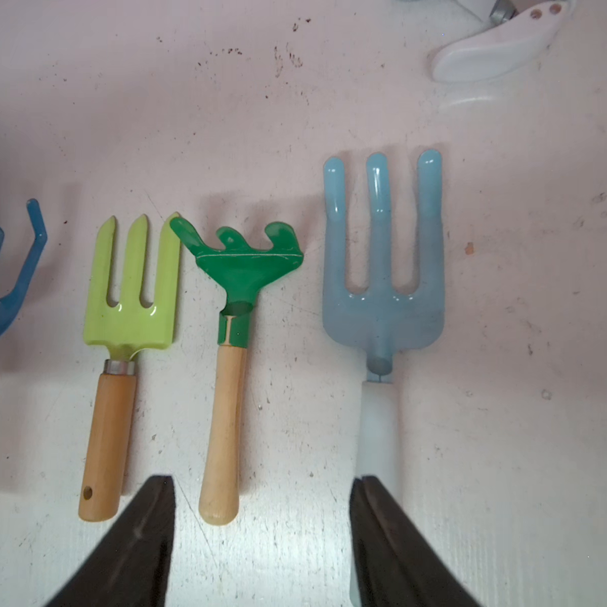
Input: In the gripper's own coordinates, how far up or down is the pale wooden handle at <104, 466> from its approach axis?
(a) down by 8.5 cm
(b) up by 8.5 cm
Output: a
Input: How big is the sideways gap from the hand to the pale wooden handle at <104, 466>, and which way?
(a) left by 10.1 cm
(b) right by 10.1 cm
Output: a
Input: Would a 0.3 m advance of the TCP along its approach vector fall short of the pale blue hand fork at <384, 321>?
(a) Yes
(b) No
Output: b
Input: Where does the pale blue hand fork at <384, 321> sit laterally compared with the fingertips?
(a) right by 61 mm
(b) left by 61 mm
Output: a
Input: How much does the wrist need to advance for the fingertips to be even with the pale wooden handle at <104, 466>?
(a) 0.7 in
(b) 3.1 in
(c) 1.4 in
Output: b
